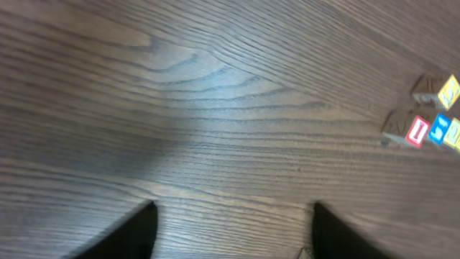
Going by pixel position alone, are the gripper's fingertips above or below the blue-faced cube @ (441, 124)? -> Below.
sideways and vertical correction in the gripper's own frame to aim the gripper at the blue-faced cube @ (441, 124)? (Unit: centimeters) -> Right by 25.2 centimeters, down by 4.4 centimeters.
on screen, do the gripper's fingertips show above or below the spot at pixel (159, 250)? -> Above.
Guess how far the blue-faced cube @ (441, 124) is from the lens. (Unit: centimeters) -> 27.7 centimeters.
